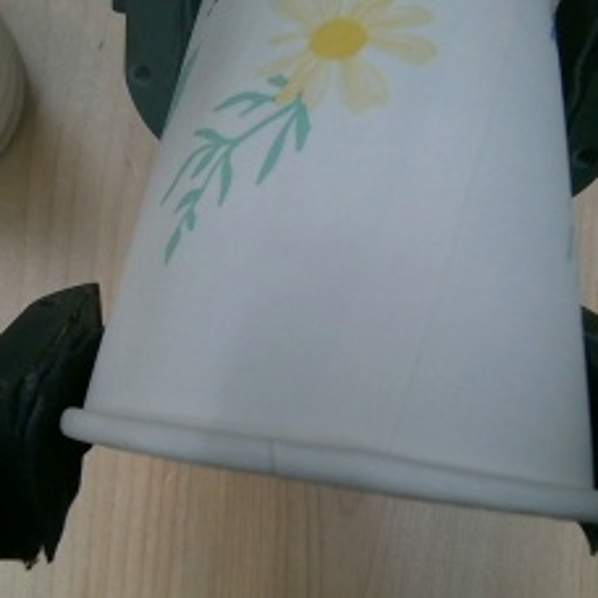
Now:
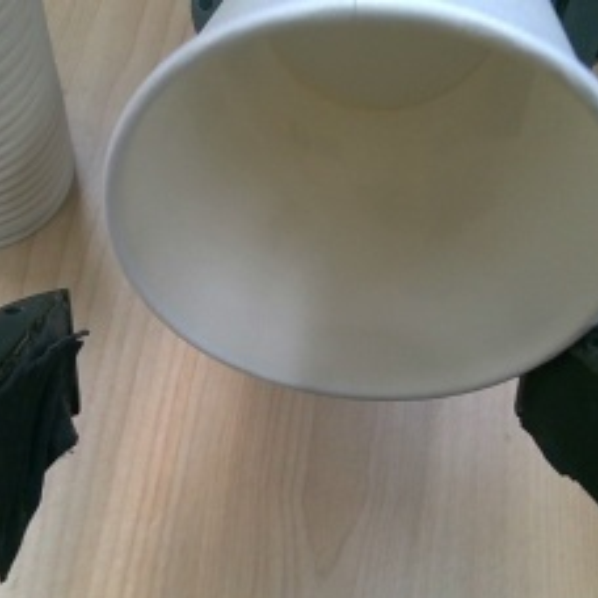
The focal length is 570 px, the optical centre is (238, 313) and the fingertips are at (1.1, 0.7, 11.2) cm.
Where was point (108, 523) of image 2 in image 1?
[121, 483]
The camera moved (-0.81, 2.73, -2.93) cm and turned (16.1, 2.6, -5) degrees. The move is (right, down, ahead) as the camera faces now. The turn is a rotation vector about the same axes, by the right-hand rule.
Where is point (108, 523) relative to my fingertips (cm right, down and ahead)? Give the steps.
Match in image 1: (121, 483)
Lens distortion: small
With the camera's turn undone = (121, 483) rotated by (-16.1, -2.6, 5) degrees = (51, 668)
Shift in y = 668 - 523 = 145 px
Pixels from centre = 668 - 313 = 355 px
Depth = (focal length * move down - pixels from centre * move ahead) / shift = (570 * 2.73 - 355 * (-2.93)) / 145 = (1556.1 - (-1040.15)) / 145 = 2596.25 / 145 = 17.9 cm
Right of the camera = (x - centre x) * depth / focal length = (108 - 238) * 17.9 / 570 = -4.1 cm
Down from the camera = (y - centre y) * depth / focal length = (523 - 313) * 17.9 / 570 = 6.6 cm
From the fingertips = (right, down, depth) - fingertips = (-4.1, 6.6, 17.9) - (1.1, 0.7, 11.2) = (-5.2, 5.9, 6.7) cm
Between the fingers? no
